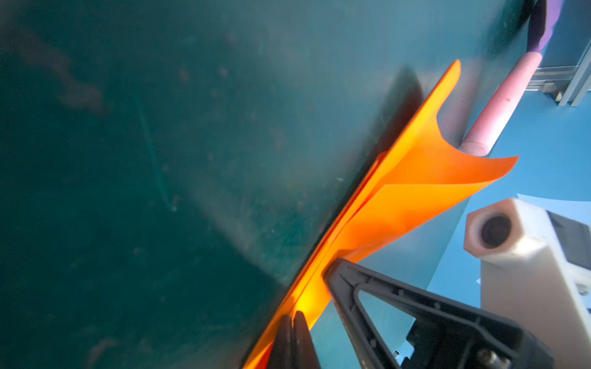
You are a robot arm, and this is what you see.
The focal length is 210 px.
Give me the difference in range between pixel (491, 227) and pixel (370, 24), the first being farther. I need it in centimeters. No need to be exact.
6 centimetres

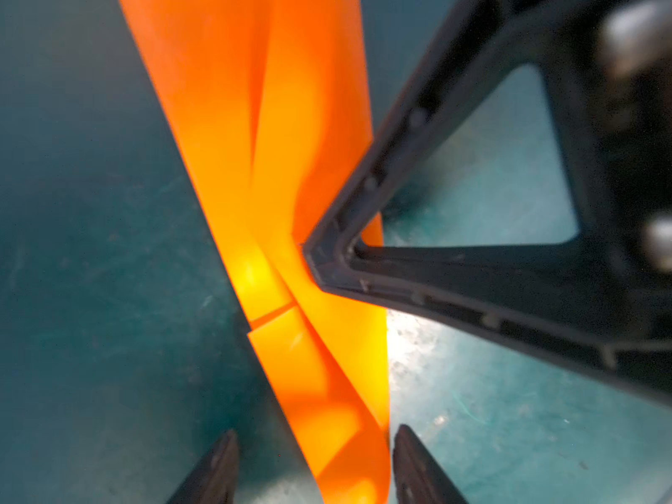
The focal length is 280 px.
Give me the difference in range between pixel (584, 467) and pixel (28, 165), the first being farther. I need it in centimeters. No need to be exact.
6 centimetres

